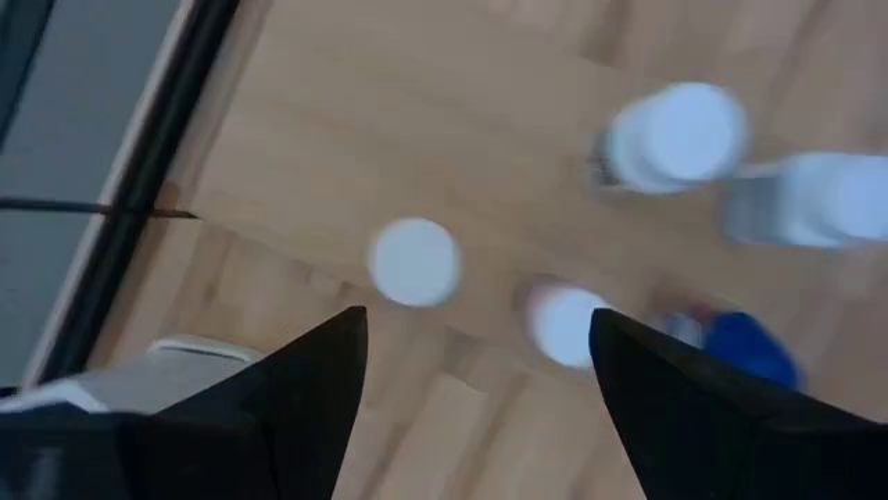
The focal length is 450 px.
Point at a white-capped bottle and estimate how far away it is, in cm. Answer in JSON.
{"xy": [806, 200], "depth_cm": 22.1}
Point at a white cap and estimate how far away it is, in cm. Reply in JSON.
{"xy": [414, 264], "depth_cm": 22.6}
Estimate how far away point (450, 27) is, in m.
0.28
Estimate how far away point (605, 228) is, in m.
0.29
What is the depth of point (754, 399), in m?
0.06
